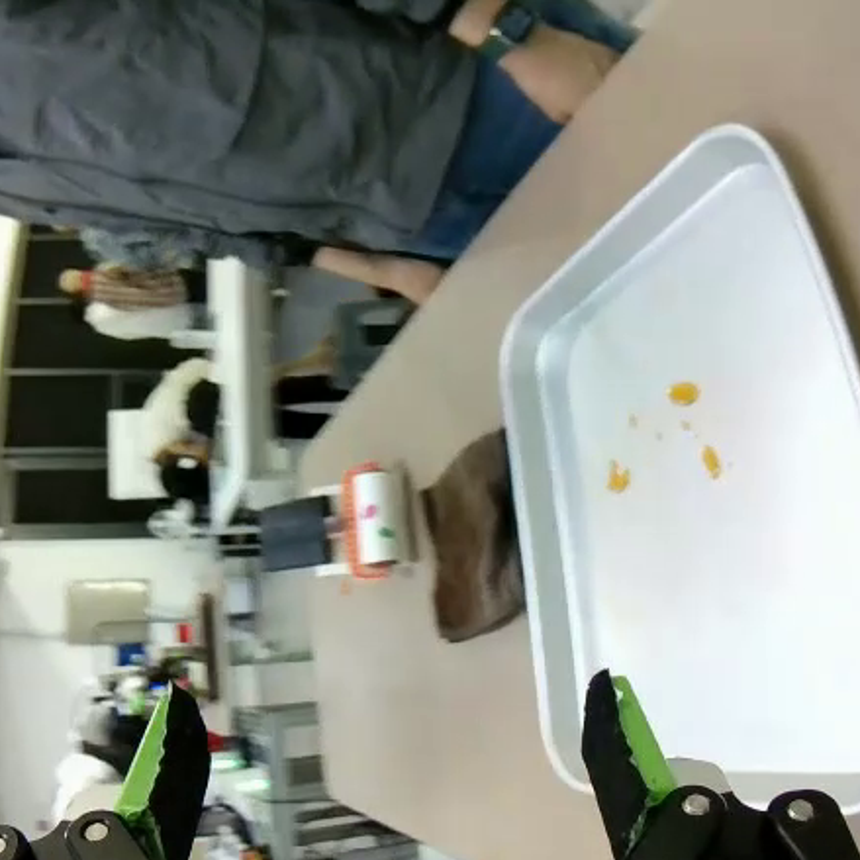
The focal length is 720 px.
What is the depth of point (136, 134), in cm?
57.6
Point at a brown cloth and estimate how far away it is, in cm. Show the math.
Pixel: (478, 588)
Endpoints: (461, 454), (483, 631)
Span in pixels = √((483 − 461)² + (631 − 454)²) = 178 px
Real span ≈ 16.2 cm
Depth = focal length × real span / span in pixels = 720 × 16.2 / 178 = 65.5 cm
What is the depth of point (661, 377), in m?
0.42
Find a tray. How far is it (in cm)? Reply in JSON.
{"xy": [710, 539], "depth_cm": 37.8}
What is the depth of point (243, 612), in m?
5.60
